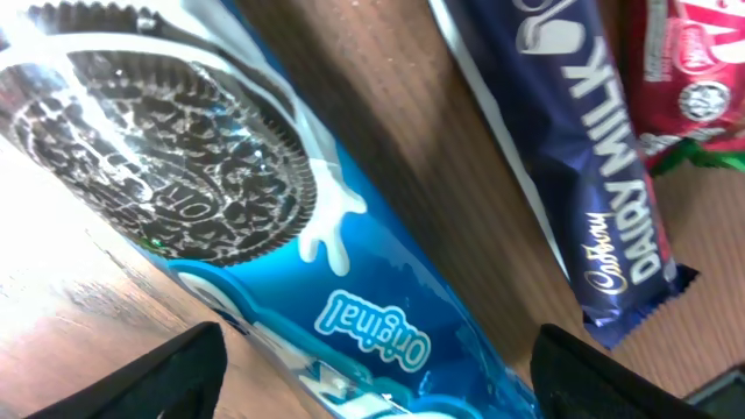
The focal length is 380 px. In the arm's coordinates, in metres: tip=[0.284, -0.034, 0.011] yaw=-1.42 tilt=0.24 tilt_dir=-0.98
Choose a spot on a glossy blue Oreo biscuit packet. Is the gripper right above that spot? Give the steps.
Glossy blue Oreo biscuit packet: pixel (348, 290)
Where the gripper would land: (372, 343)
Gap right in the picture ~ -0.007 m
Gap up in the picture ~ 0.025 m
Picture right, in the arm's axes = (cos(yaw), sin(yaw)) = (cos(-1.42), sin(-1.42)) = (0.150, -0.989)
Picture up, in the arm's axes = (-sin(yaw), cos(yaw)) = (0.989, 0.150)
Move = gap right * picture right + gap up * picture up = -0.007 * (0.150, -0.989) + 0.025 * (0.989, 0.150) = (0.024, 0.011) m
Target = tip + move = (0.284, -0.034) + (0.024, 0.011) = (0.308, -0.023) m
Length of the move = sqrt(0.024**2 + 0.011**2) = 0.026 m
Lined up (within 0.02 m)? 0.026 >= 0.02, so no
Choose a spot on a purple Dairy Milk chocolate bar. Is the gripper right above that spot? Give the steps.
Purple Dairy Milk chocolate bar: pixel (594, 175)
Where the gripper would land: (372, 343)
Gap right in the picture ~ 0.055 m
Gap up in the picture ~ 0.041 m
Picture right, in the arm's axes = (cos(yaw), sin(yaw)) = (cos(-1.42), sin(-1.42)) = (0.150, -0.989)
Picture up, in the arm's axes = (-sin(yaw), cos(yaw)) = (0.989, 0.150)
Move = gap right * picture right + gap up * picture up = 0.055 * (0.150, -0.989) + 0.041 * (0.989, 0.150) = (0.049, -0.048) m
Target = tip + move = (0.284, -0.034) + (0.049, -0.048) = (0.333, -0.082) m
Length of the move = sqrt(0.049**2 + (-0.048)**2) = 0.069 m
Lined up (within 0.02 m)? 0.069 >= 0.02, so no
